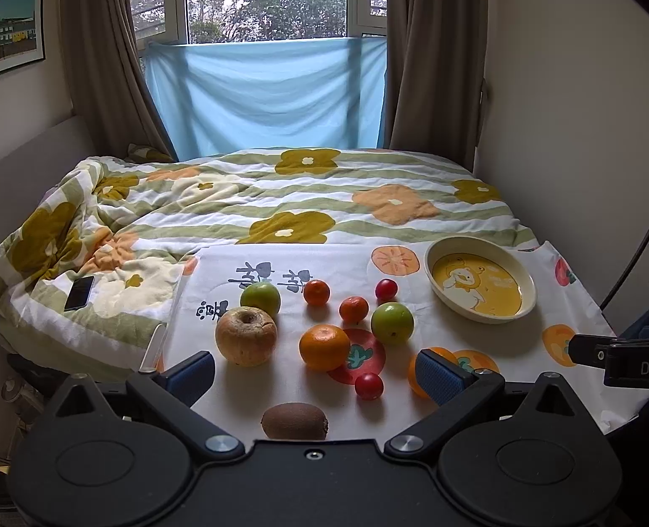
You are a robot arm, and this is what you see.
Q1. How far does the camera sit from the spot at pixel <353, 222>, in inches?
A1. About 36.4 in.

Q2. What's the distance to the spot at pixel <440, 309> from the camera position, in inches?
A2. About 17.1 in.

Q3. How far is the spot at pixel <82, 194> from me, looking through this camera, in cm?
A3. About 80.8 cm.

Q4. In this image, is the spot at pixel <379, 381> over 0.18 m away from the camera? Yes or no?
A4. Yes.

